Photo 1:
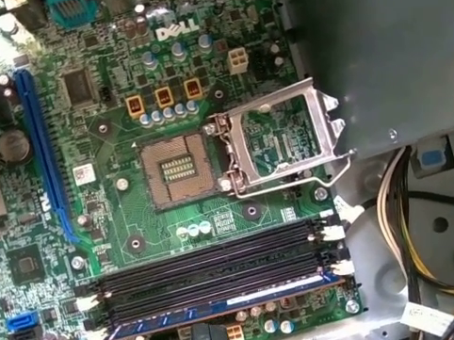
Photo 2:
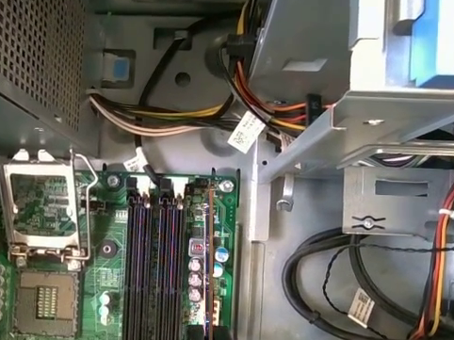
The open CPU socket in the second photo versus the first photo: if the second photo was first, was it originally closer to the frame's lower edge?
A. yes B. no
A.
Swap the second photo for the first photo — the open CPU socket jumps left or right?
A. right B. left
A.
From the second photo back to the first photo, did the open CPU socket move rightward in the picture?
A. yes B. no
A.
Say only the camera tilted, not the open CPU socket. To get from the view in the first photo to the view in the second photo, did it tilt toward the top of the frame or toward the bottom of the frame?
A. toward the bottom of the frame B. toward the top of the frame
B.
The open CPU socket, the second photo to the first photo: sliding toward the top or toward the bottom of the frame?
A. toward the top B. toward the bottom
A.
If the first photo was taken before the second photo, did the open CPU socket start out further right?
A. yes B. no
A.
